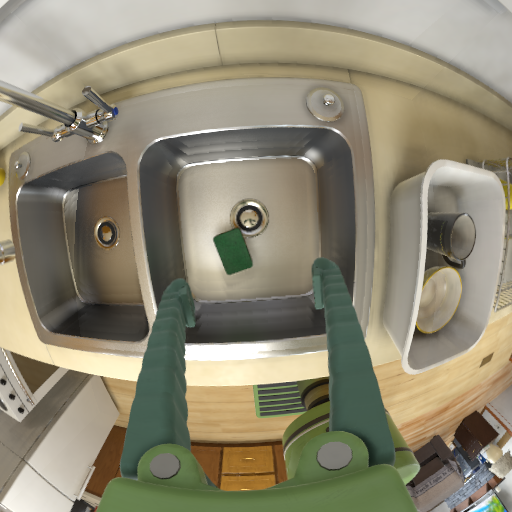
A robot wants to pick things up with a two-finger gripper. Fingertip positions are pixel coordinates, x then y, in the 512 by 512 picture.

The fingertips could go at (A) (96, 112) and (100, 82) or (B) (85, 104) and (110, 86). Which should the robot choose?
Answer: B

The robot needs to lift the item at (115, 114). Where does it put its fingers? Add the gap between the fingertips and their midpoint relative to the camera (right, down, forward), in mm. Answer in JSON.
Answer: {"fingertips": [[85, 106], [111, 128]], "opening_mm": 87, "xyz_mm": [-257, -226, 265]}

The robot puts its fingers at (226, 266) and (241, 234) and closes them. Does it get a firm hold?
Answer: No

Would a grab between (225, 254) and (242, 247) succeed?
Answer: No

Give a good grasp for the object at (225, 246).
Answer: [[216, 256], [251, 243]]

